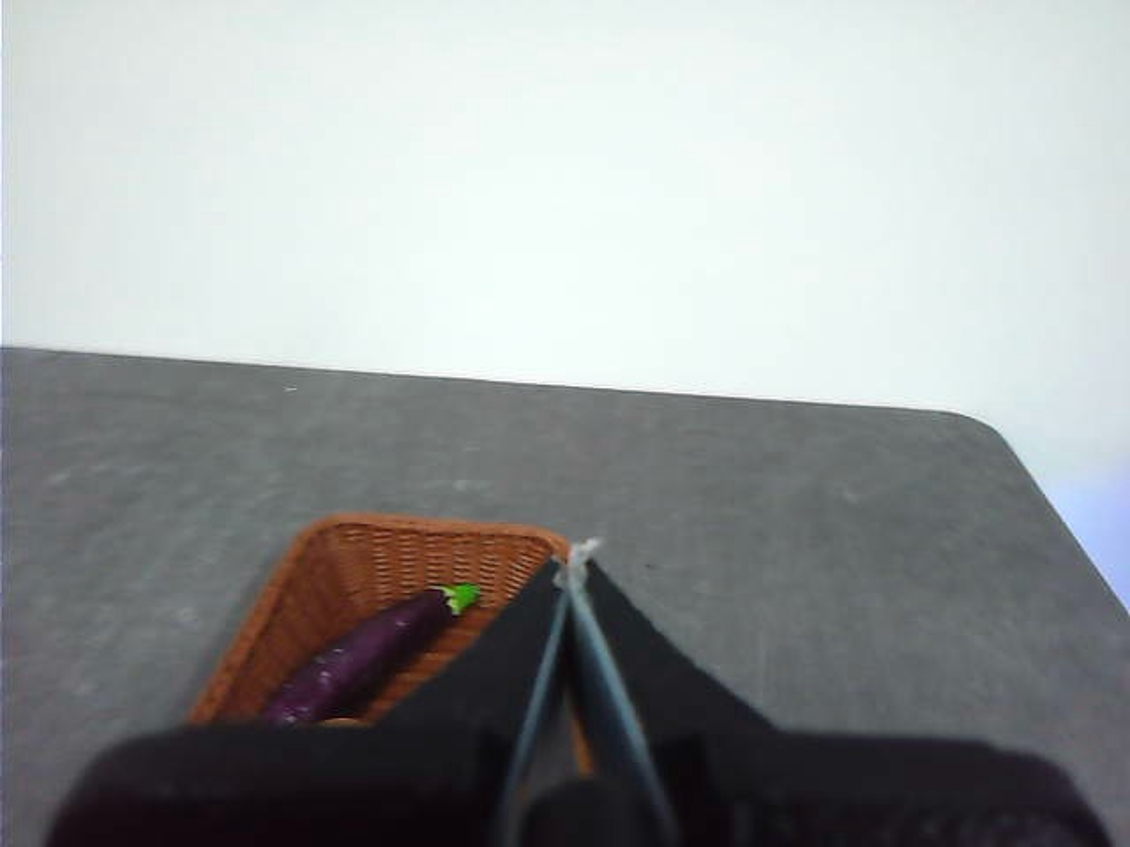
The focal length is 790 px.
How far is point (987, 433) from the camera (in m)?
0.843
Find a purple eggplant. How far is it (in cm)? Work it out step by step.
Location: (364, 655)
Endpoints: (351, 630), (388, 678)
Size in the image = √((388 - 351)² + (678 - 630)²) = 61 px
Real size ≈ 3.9 cm
Distance = focal length × real size / size in the image = 790 × 3.9 / 61 = 50.5 cm
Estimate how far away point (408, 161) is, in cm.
74.1
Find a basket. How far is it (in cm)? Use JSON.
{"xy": [338, 572], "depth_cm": 56.0}
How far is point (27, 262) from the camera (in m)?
0.801
